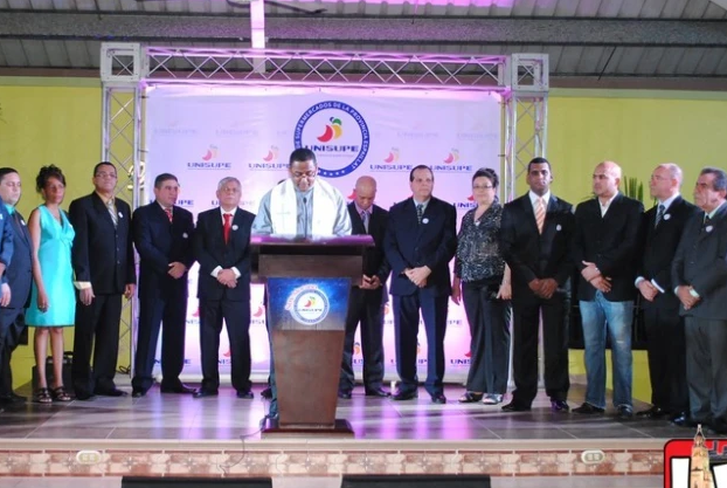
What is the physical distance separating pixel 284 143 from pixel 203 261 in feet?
4.34

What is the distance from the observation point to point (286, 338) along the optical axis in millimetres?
4732

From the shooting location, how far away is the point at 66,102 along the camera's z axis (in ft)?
30.3

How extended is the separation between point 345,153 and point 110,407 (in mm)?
2618

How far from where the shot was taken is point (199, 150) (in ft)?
22.6

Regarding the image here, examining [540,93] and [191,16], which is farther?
[191,16]

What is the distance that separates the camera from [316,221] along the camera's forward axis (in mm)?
5131

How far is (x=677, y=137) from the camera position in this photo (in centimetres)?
960

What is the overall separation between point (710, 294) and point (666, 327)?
1.49ft

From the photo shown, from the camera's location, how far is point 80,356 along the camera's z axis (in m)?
5.94

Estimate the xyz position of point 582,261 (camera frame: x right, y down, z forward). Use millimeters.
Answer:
(1386, 111, 5733)

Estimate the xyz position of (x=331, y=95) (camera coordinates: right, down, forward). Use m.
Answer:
(-0.25, -1.15, 6.99)

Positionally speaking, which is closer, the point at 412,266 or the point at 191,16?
the point at 412,266

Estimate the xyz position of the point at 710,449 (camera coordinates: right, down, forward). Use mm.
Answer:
(1642, 975, 4314)

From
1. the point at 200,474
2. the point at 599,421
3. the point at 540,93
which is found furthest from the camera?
the point at 540,93

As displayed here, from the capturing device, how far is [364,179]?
6.38 metres

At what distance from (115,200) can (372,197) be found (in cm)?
178

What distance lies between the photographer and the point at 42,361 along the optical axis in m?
5.81

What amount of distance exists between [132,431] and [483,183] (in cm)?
268

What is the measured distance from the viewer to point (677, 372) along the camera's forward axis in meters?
5.64

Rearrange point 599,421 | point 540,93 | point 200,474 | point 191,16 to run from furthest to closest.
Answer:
point 191,16
point 540,93
point 599,421
point 200,474

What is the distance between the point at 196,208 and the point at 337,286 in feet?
8.14

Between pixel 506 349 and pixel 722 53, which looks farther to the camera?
pixel 722 53
